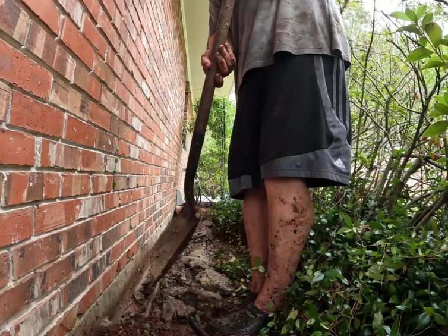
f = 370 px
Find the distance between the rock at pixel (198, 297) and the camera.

~141.4 centimetres

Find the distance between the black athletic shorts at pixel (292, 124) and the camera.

~111.8 centimetres

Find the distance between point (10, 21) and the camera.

~72.0 centimetres

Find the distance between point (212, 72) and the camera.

~145.2 centimetres

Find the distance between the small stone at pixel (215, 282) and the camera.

~156.4 centimetres

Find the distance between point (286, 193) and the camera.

~112.7 centimetres

